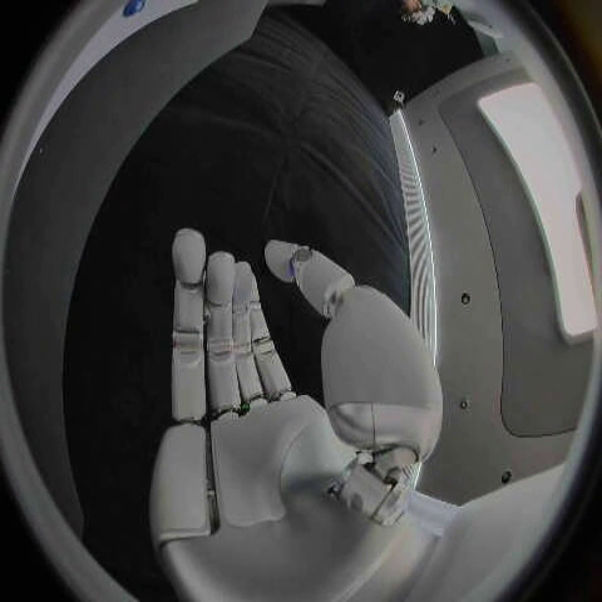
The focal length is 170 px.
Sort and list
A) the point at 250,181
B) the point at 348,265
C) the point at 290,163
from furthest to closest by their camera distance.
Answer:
the point at 348,265, the point at 290,163, the point at 250,181

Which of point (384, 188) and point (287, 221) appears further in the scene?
point (384, 188)

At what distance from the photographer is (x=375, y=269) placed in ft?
3.670

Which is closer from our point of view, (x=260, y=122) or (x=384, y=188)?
(x=260, y=122)

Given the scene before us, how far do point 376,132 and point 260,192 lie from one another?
1.794 meters

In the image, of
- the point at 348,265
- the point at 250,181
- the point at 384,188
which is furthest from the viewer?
the point at 384,188

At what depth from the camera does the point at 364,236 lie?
1.075 m

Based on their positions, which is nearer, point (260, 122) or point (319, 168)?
point (260, 122)

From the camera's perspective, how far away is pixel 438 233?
1.267 meters

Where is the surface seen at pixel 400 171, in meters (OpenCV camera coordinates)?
(1.319, -1.313, 1.653)

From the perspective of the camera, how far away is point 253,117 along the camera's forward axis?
0.661 m

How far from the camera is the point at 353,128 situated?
1.154 meters

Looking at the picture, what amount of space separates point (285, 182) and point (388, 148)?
1762 millimetres

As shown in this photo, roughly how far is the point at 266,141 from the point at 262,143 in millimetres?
30

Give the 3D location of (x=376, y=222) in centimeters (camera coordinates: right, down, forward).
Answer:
(63.5, -49.3, 119.0)

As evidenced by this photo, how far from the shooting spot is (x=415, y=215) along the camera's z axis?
148.1 centimetres

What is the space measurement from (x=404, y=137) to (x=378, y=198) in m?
1.445

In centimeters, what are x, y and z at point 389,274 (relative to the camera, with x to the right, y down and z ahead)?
(75.0, -17.0, 123.3)

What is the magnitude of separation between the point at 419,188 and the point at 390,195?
0.495 m

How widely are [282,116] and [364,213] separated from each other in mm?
759

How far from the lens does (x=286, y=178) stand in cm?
75.7

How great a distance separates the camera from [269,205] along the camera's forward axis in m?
0.678

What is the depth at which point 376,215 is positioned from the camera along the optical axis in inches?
47.27
